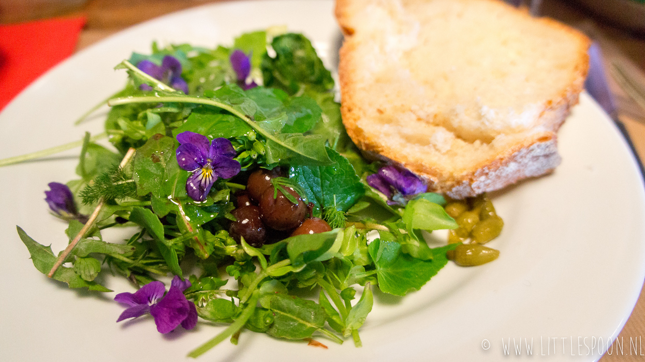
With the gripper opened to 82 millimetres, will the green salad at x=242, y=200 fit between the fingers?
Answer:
No.
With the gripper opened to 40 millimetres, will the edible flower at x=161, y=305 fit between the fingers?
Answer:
Yes.
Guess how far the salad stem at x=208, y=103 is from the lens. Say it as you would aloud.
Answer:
One hundred seventy-seven millimetres.
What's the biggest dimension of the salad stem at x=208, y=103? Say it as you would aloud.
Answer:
Eighty-nine millimetres.
